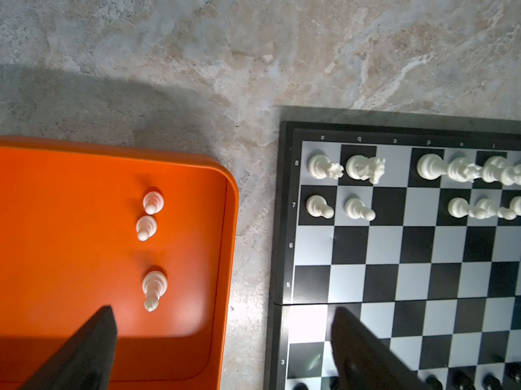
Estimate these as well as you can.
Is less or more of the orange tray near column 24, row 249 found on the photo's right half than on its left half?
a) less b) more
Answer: a) less
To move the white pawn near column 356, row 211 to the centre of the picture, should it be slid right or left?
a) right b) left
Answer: b) left
